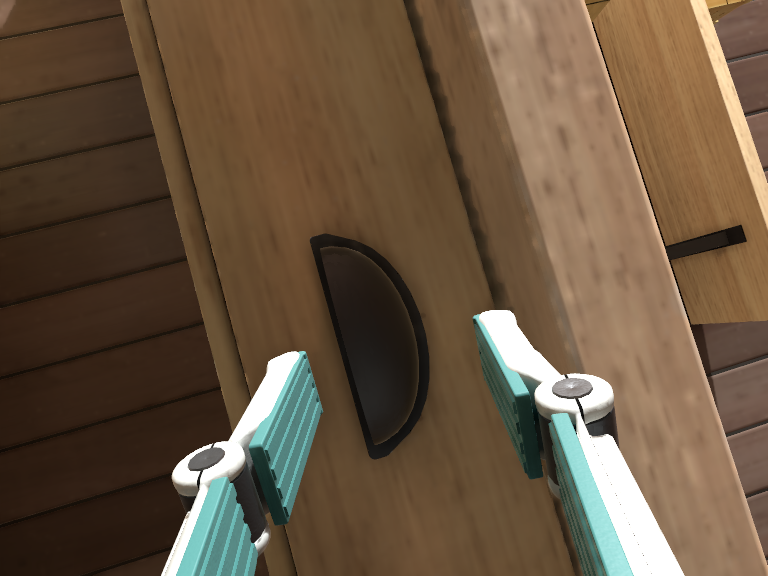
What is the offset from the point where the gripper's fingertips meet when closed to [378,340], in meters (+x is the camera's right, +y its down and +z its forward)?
(-0.006, -0.010, 0.050)

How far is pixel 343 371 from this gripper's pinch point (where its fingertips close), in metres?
0.077

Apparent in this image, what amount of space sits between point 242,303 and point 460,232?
0.347 feet

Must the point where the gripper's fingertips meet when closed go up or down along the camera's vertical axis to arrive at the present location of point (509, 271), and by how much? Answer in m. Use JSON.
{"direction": "up", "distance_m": 0.039}

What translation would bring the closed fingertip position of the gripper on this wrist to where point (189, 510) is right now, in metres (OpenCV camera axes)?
(-0.048, 0.019, -0.046)

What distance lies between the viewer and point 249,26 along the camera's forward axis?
0.255 metres

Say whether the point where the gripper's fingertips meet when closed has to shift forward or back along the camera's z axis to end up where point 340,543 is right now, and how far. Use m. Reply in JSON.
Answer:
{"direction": "forward", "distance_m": 0.066}

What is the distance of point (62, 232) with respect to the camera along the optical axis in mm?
781

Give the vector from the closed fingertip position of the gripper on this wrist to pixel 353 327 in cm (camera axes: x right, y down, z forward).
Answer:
(-1.6, -1.6, 4.8)

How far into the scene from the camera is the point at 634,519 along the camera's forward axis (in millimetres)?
90

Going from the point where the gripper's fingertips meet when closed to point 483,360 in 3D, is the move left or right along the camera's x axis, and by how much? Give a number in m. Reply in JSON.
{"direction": "right", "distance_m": 0.029}

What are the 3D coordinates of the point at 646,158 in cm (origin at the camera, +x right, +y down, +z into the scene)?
(41.9, -20.7, 85.9)

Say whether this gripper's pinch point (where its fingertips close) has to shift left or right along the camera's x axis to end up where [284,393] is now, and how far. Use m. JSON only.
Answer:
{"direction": "left", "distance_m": 0.033}

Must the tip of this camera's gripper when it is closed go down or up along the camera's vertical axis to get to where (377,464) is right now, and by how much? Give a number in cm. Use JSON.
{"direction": "down", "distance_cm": 4.7}

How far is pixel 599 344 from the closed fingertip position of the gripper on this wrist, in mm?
81

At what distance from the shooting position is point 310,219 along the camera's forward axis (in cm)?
24.8

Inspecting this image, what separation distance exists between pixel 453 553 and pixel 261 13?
26.5 centimetres

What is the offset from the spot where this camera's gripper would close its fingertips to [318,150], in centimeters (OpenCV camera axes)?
(-3.4, -9.6, 8.2)

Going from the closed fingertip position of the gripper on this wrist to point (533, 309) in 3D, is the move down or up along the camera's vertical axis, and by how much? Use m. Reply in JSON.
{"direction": "up", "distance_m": 0.023}
